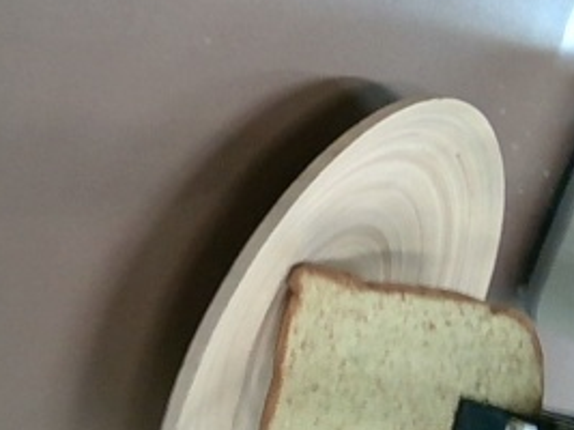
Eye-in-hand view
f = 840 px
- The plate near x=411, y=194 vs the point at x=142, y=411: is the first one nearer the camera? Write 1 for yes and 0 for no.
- 0
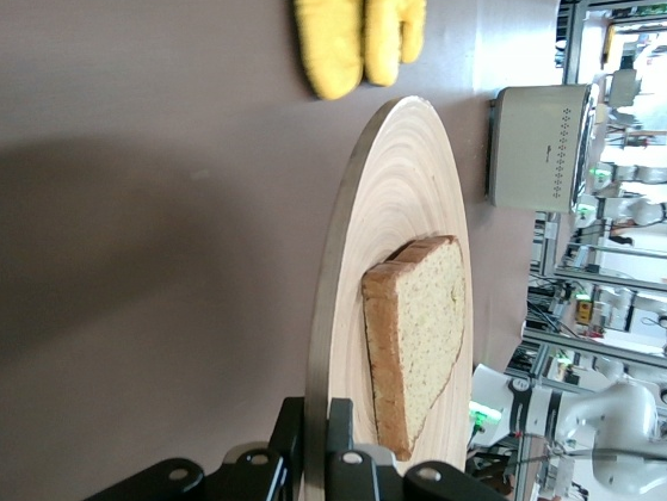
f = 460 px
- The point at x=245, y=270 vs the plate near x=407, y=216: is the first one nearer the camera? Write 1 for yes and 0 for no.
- 0
